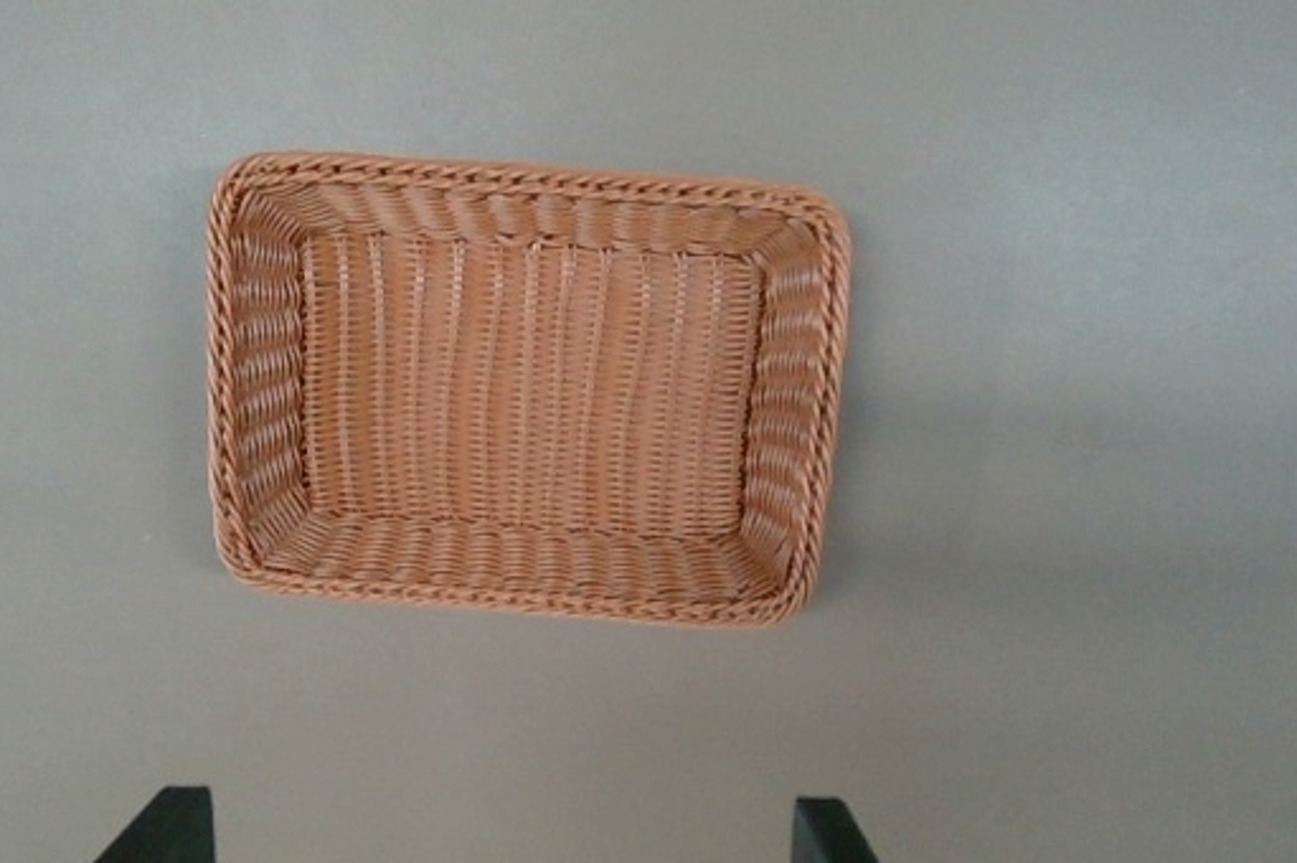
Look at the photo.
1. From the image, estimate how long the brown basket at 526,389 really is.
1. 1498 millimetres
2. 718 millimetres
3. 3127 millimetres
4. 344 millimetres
4. 344 millimetres
